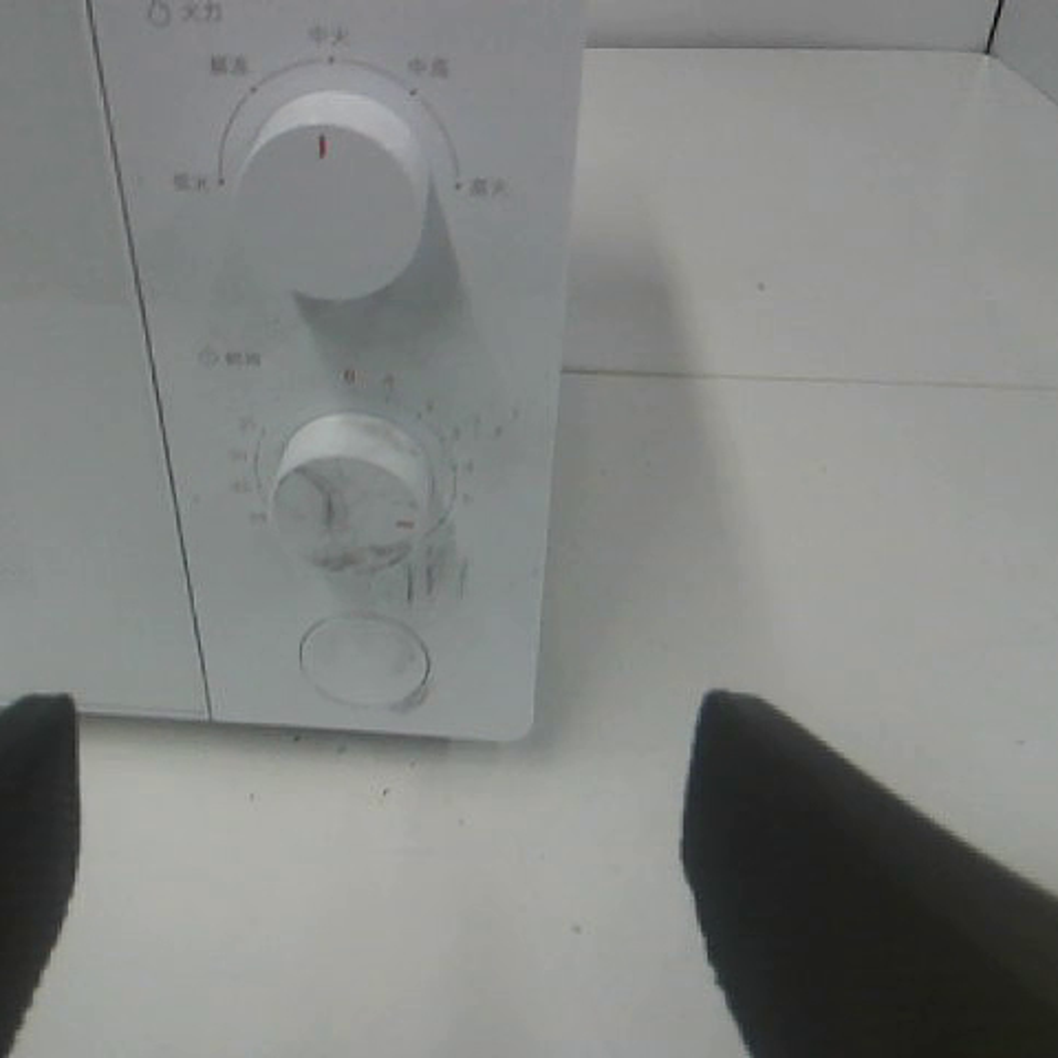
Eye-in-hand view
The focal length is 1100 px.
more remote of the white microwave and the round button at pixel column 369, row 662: The round button
